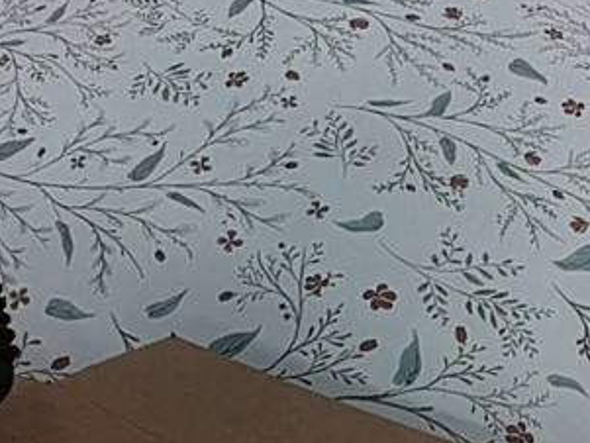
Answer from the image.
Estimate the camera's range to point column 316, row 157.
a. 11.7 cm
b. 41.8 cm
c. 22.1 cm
b. 41.8 cm
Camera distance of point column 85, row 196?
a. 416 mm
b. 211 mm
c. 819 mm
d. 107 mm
a. 416 mm
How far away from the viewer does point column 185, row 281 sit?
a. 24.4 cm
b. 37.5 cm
b. 37.5 cm
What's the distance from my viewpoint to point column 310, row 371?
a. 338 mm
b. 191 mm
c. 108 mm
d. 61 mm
a. 338 mm
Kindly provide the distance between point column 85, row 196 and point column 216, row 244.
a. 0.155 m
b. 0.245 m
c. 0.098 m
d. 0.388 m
c. 0.098 m
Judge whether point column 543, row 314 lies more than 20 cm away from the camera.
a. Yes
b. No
a. Yes
